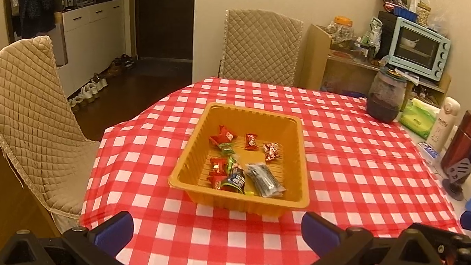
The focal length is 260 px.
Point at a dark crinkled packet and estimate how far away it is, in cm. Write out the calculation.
Location: (264, 179)
Edges: (254, 187), (272, 173)
Apparent span = √((272 - 254)² + (187 - 173)²) = 23 px
True span ≈ 4.1 cm
Depth = focal length × true span / apparent span = 260 × 4.1 / 23 = 46.3 cm
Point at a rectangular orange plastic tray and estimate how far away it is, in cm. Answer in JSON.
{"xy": [297, 154], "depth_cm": 46.5}
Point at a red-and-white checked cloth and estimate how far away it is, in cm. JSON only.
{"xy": [345, 181], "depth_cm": 49.3}
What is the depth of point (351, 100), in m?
0.831
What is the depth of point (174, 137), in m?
0.570
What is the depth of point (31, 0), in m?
1.367
